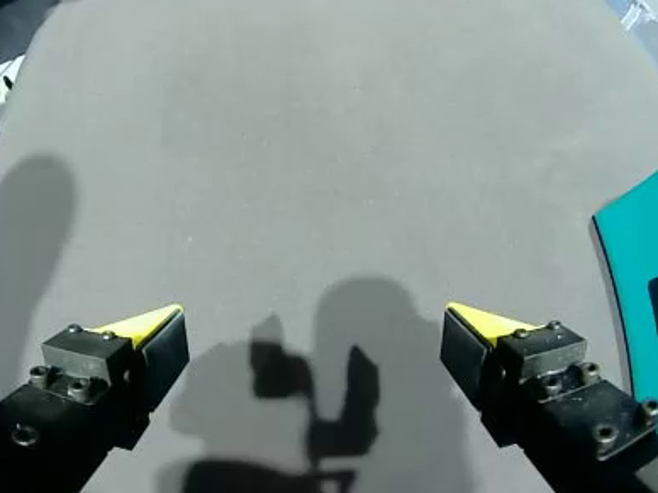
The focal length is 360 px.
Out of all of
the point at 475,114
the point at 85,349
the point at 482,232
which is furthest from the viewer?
the point at 475,114

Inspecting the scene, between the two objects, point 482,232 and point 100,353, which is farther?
point 482,232

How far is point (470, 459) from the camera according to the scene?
22.0cm

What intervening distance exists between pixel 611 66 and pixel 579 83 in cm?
11.4

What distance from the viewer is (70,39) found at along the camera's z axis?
12.03 inches

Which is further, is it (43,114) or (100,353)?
(43,114)

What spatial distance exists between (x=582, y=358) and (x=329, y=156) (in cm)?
24.1

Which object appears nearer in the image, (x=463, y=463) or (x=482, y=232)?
(x=463, y=463)

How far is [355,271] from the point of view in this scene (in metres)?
0.26

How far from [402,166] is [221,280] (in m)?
0.17

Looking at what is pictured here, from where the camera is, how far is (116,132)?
10.81 inches

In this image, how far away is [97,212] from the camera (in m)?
0.25

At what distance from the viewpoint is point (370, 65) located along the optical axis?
12.21 inches

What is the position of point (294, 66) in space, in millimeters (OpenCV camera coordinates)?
(-32, -166, 304)

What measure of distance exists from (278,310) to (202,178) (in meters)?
0.12

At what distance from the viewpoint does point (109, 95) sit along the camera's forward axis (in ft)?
0.94

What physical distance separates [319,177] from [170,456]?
0.24m

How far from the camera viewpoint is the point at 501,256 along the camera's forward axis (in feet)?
0.87

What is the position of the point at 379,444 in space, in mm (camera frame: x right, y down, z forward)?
(35, 141, 223)

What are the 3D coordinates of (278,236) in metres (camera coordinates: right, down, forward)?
(-0.036, -0.007, 0.260)

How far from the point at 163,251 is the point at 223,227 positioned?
0.05 meters

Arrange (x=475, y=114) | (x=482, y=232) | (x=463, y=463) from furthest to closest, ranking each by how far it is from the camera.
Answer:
(x=475, y=114) → (x=482, y=232) → (x=463, y=463)

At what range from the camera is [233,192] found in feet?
0.88
